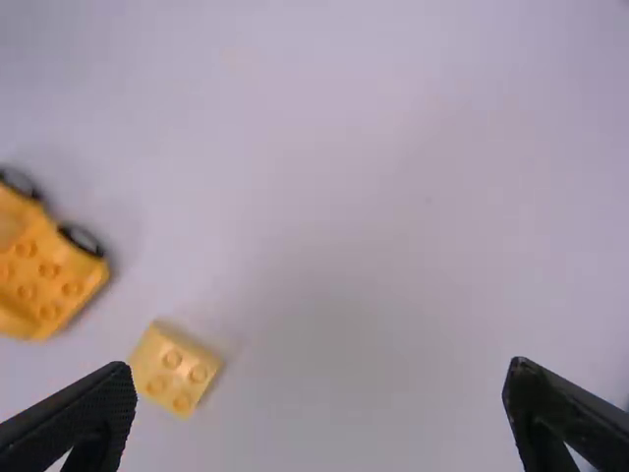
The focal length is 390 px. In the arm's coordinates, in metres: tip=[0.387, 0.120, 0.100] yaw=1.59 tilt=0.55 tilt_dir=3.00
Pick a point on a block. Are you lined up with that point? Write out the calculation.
Block: pixel (175, 368)
Going straight down, the gripper lands at: (296, 320)
Error right in the image ≈ -0.065 m
Error up in the image ≈ -0.021 m
Image right, in the arm's axes = (cos(yaw), sin(yaw)) = (cos(1.59), sin(1.59)) = (-0.019, 1.000)
Image up, in the arm's axes = (-sin(yaw), cos(yaw)) = (-1.000, -0.019)
Move = error right · image right + error up · image up = -0.065 · (-0.019, 1.000) + (-0.021) · (-1.000, -0.019) = (0.022, -0.065) m
New position = tip + move = (0.387, 0.120) + (0.022, -0.065) = (0.409, 0.055) m
Distance to move = √(0.022² + (-0.065)²) = 0.069 m
Lined up (within 0.02 m)? 0.069 ≥ 0.02, so no
